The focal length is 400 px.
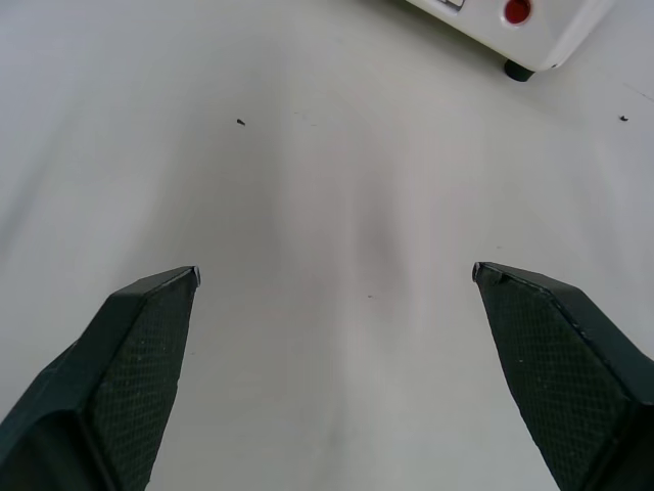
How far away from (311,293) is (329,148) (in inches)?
2.66

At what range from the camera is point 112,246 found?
0.463ft

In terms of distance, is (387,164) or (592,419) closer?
(592,419)

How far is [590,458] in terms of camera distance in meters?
0.061

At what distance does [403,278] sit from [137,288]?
103mm

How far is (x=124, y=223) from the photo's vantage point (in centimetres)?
14.6

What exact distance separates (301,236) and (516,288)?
0.296 feet

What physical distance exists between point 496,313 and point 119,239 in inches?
4.89

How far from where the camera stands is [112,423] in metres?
0.060

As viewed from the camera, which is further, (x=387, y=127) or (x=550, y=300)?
(x=387, y=127)

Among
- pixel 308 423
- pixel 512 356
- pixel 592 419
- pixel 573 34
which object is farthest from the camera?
pixel 573 34

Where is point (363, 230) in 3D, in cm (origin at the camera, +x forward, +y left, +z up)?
(16.4, -1.7, 0.6)

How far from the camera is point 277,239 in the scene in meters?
0.156

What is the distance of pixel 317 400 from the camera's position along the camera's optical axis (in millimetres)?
131

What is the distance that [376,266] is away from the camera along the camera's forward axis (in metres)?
0.158

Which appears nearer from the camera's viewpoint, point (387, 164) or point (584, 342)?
point (584, 342)

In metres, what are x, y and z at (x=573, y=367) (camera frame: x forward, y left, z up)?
(0.065, -0.041, -0.020)

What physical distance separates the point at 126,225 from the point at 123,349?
9.4 centimetres

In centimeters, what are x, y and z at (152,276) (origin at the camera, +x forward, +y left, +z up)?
(8.9, 3.7, -0.7)

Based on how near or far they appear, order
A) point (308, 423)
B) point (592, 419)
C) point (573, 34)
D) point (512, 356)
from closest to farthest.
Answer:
point (592, 419) → point (512, 356) → point (308, 423) → point (573, 34)

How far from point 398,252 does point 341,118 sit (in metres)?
0.070

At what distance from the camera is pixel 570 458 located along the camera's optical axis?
2.57 inches

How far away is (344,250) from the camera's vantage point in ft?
0.522
